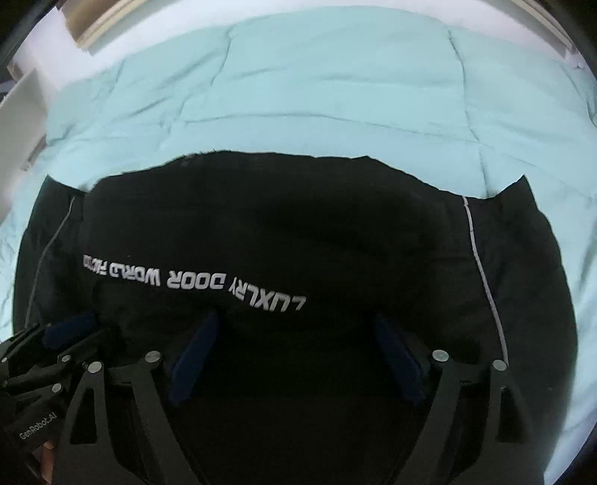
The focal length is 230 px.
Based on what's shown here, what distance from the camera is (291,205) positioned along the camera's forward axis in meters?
0.12

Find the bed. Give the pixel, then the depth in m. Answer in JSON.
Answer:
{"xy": [317, 93], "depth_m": 0.210}

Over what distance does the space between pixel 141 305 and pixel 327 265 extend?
0.372ft

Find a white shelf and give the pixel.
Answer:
(19, 108)

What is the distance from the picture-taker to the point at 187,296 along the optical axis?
11.7 centimetres

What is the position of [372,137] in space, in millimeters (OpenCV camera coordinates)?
(70, -103, 188)

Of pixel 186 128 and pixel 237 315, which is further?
pixel 186 128

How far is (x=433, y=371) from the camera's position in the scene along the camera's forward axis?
67 millimetres

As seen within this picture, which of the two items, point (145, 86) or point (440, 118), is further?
point (145, 86)

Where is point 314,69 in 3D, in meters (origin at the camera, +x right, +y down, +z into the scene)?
(0.021, -0.219, 0.219)

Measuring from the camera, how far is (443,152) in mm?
176

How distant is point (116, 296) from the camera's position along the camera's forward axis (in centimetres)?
11.3

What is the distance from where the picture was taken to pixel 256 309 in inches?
4.64

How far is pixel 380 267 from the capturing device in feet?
0.40

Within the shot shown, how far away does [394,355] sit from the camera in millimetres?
88

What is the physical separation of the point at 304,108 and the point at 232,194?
144 millimetres

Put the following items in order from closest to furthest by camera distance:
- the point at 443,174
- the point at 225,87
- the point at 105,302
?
the point at 105,302 → the point at 443,174 → the point at 225,87

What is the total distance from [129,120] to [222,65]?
0.17 m

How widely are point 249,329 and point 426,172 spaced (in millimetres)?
188
